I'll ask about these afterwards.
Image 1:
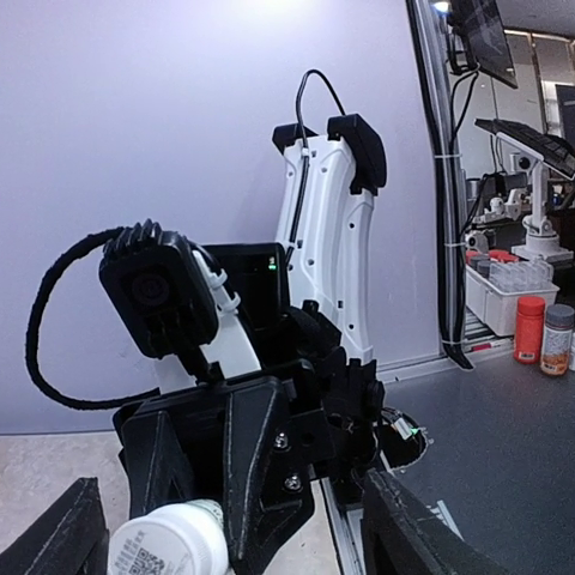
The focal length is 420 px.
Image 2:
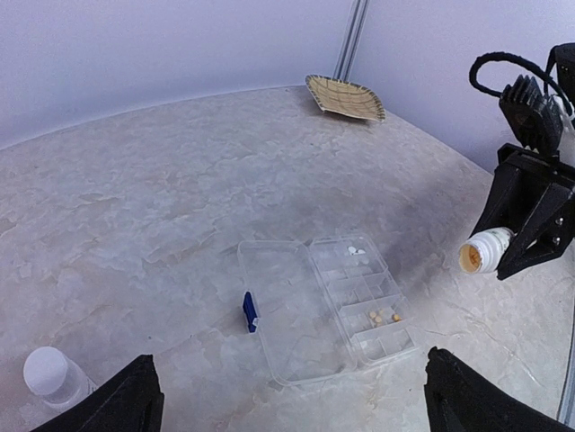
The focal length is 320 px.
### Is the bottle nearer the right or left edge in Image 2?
Right

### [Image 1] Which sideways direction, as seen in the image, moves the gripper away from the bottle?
Right

